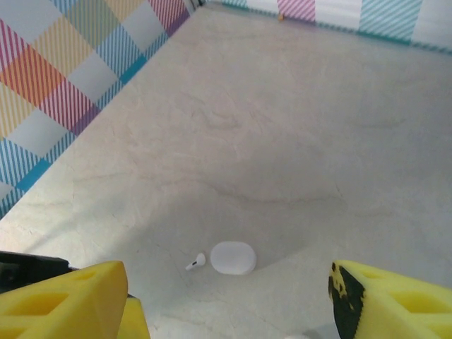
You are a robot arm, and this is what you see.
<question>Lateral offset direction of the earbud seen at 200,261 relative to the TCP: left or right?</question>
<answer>Left.</answer>
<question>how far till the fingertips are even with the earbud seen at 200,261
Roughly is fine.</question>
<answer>22 centimetres.</answer>
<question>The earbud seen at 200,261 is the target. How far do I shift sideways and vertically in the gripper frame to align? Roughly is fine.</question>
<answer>Left 3 centimetres; down 21 centimetres.</answer>
